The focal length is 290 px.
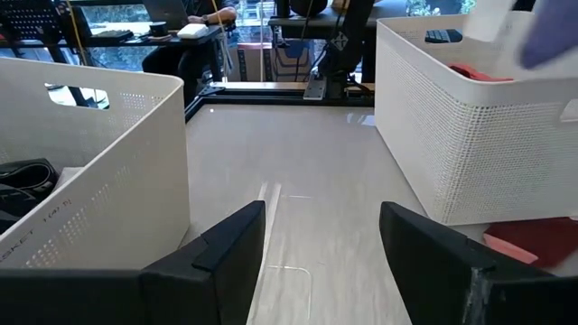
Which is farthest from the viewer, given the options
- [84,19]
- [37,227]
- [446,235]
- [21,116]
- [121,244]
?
[84,19]

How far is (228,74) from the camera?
11.047 feet

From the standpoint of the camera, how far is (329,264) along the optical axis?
383 millimetres

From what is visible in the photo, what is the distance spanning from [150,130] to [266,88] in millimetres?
658

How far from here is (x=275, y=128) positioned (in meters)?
0.704

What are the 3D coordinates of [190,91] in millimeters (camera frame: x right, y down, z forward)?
(-900, -663, 2588)

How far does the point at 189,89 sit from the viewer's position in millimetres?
2579

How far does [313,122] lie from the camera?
72.0 centimetres

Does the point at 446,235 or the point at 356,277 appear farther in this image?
the point at 356,277

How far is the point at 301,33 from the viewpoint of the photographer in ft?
3.596

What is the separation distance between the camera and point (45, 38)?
7.174 feet

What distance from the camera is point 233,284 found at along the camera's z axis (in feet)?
0.224

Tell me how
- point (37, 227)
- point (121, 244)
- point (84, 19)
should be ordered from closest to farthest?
point (37, 227) < point (121, 244) < point (84, 19)

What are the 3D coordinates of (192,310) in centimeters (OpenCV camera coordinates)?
(-1.6, 2.4, 4.8)

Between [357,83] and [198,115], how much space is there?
0.448 meters

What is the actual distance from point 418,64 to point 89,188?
37.3 cm

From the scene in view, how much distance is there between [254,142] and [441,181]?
406mm

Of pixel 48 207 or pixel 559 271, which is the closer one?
pixel 48 207

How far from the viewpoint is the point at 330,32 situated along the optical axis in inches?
41.37

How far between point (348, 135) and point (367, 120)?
0.293ft

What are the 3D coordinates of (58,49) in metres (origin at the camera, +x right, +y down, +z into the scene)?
(-1.805, -0.907, 2.237)

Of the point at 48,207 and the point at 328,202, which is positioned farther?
the point at 328,202

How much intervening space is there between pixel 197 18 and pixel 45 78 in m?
2.340
